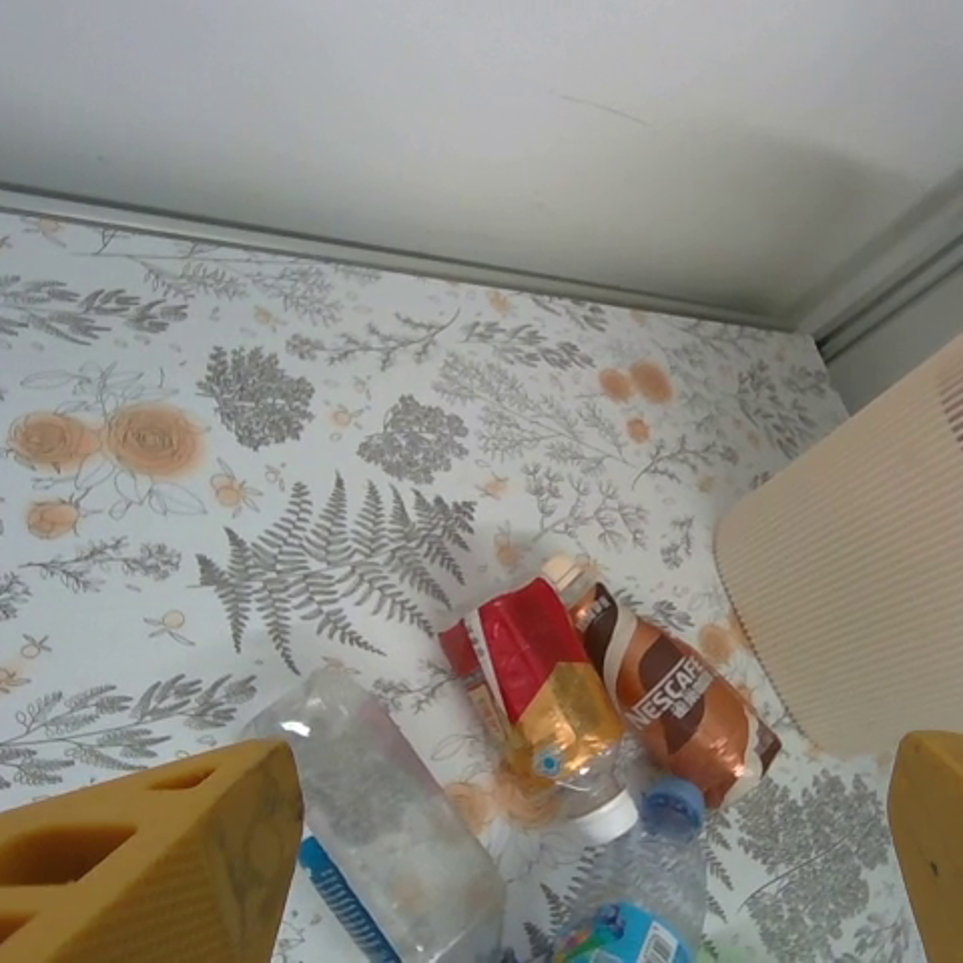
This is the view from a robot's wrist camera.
Question: Would a rule saying the gripper must be to the right of the brown Nescafe bottle at <701, 731>, in the camera's view, be satisfied?
Answer: No.

Question: Suppose two copies of the brown Nescafe bottle at <701, 731> slid sideways at the same speed in opposite directions. Which way, left or right, is the one that exits the photo last going?
Answer: Left.

